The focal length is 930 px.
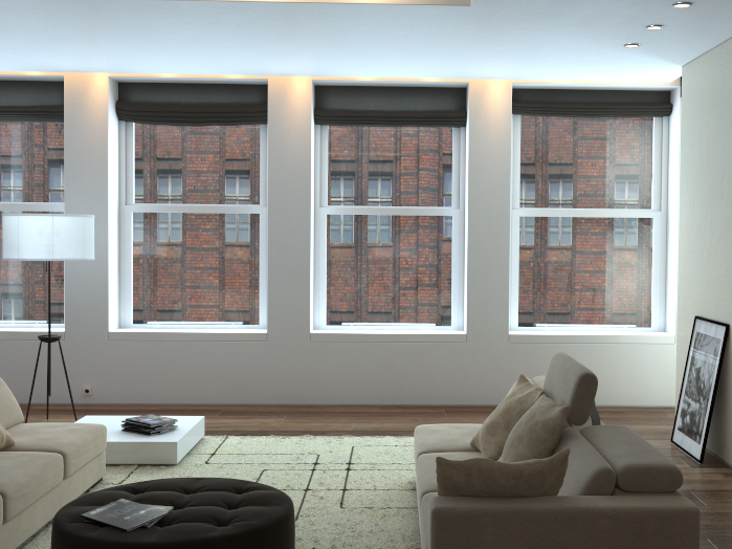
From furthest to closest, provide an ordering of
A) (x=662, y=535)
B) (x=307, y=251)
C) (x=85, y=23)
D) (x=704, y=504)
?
1. (x=307, y=251)
2. (x=85, y=23)
3. (x=704, y=504)
4. (x=662, y=535)

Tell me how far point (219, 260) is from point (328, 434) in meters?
2.36

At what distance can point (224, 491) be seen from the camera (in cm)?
451

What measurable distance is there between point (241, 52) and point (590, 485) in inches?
193

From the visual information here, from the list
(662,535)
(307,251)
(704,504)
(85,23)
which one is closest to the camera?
(662,535)

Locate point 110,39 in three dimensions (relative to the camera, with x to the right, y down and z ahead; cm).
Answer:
(-186, -172, 692)

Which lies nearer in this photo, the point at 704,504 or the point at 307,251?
the point at 704,504

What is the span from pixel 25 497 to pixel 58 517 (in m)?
0.68

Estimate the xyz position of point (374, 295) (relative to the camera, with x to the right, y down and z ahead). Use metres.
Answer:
(0.08, 0.21, 8.94)

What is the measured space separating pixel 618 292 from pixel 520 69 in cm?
247

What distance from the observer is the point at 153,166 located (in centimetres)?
899

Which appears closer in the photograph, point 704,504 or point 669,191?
point 704,504

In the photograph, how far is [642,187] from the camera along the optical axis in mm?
8853

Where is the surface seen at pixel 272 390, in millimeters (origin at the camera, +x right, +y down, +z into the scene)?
(-857, 1070, 8673)

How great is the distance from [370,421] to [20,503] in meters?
3.70

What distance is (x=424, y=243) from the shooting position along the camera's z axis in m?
8.91

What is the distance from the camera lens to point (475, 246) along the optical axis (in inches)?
337

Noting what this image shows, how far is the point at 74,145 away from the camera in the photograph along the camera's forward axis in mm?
8632

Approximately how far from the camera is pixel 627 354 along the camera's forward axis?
855cm

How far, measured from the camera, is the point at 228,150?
8.96 m

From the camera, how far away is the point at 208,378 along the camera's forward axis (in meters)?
8.69

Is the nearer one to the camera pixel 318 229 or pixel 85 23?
pixel 85 23

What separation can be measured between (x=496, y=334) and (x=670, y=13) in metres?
3.69
